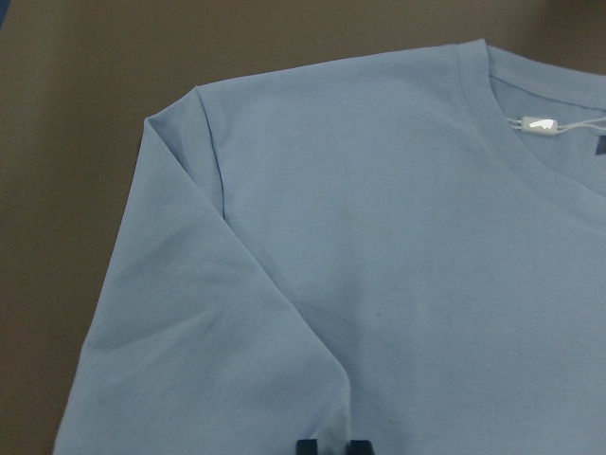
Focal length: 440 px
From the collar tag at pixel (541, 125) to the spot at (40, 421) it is 283 mm.
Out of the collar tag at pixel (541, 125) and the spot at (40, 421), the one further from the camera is the collar tag at pixel (541, 125).
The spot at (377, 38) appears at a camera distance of 260 mm.
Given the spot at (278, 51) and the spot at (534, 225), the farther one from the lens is the spot at (278, 51).
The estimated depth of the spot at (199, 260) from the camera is 210 mm.
